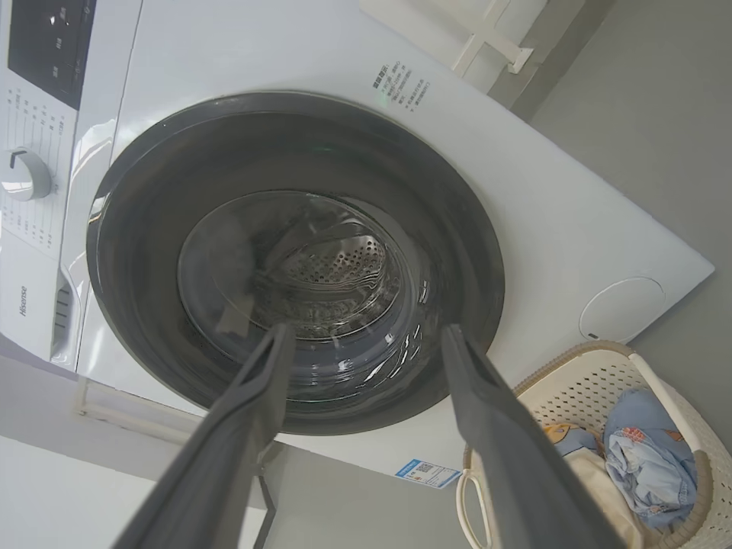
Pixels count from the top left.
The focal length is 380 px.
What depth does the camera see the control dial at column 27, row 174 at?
0.386 m
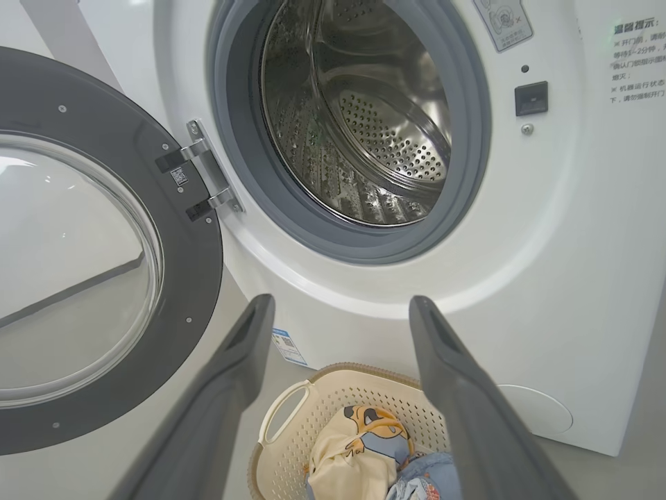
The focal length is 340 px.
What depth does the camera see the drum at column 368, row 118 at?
0.721 m
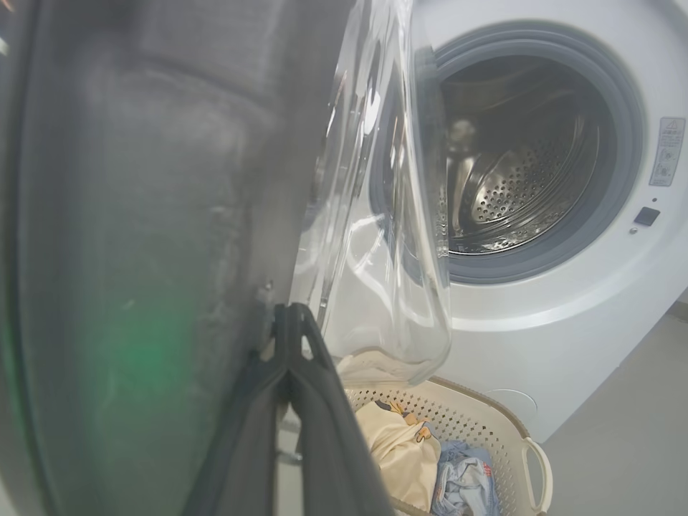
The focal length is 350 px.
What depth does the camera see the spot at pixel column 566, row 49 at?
0.428 m
